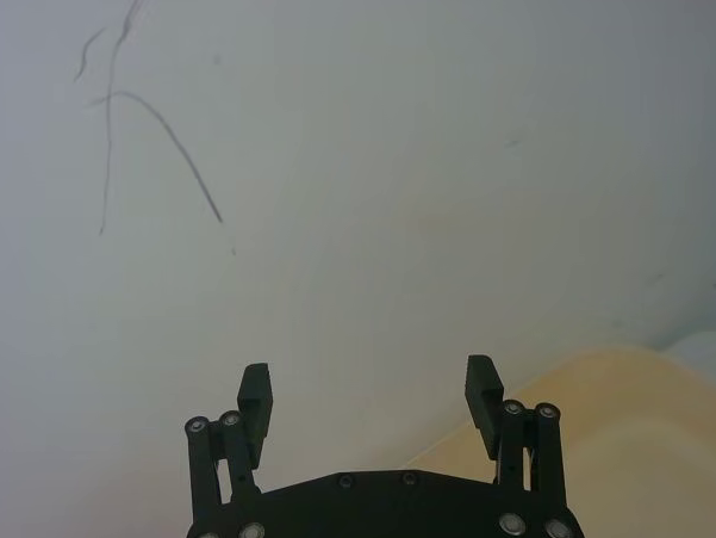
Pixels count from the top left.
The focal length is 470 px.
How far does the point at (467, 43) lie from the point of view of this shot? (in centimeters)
It's 29.4 cm away.
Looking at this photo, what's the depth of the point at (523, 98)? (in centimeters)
It's about 31.5 cm away.
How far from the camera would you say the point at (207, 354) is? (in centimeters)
The camera is 35.8 cm from the point at (207, 354).
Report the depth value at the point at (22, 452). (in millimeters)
Its depth is about 363 mm.
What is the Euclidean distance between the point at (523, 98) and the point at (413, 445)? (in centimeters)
About 29.4 cm apart.
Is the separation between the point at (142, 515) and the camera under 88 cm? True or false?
True
